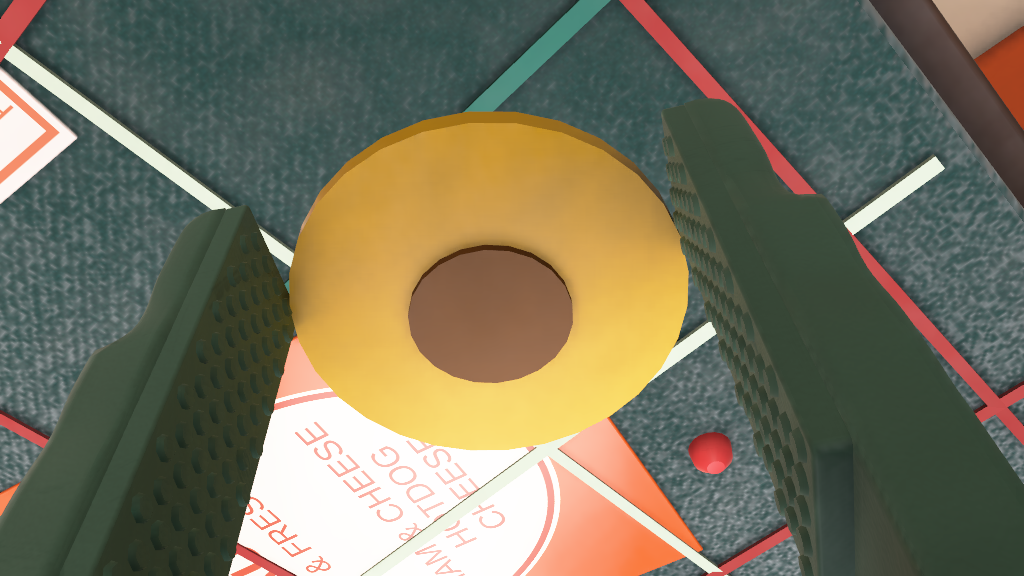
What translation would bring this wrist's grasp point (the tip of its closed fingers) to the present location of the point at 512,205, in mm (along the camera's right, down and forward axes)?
(7, 3, -13)

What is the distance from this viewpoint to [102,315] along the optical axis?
503mm

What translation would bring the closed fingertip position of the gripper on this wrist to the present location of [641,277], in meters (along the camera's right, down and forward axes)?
(0.028, 0.013, -0.004)

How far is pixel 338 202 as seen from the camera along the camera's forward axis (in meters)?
0.132

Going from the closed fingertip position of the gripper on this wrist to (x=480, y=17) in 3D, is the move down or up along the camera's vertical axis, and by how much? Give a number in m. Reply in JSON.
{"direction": "up", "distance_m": 0.111}

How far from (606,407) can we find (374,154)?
61mm

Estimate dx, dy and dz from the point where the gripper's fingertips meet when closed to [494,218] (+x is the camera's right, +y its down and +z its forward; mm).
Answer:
(5, 5, -12)

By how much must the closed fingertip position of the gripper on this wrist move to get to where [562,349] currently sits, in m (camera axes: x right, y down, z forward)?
(0.015, 0.025, 0.002)

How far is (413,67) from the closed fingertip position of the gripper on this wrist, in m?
0.302

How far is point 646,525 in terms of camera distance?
0.612 m

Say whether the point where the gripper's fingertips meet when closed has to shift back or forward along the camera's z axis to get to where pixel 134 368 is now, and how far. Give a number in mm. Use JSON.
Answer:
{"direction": "back", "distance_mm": 42}

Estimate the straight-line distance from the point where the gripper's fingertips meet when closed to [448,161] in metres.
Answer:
0.017

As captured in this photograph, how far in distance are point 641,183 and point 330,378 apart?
2.41 inches

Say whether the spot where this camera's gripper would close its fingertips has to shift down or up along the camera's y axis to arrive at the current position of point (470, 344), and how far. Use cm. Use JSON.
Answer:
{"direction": "down", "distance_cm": 2.4}

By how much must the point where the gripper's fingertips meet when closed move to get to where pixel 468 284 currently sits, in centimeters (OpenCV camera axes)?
(0.0, 1.4, -0.8)

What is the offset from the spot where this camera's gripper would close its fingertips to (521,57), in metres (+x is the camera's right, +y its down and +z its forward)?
(0.012, -0.094, 0.279)

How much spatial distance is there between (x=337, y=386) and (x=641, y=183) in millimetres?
62

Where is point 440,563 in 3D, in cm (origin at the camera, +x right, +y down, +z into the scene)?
(-5.0, 19.3, 62.8)

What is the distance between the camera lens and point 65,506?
0.283 feet

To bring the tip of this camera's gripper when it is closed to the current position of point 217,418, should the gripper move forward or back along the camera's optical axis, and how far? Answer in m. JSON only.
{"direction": "back", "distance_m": 0.036}
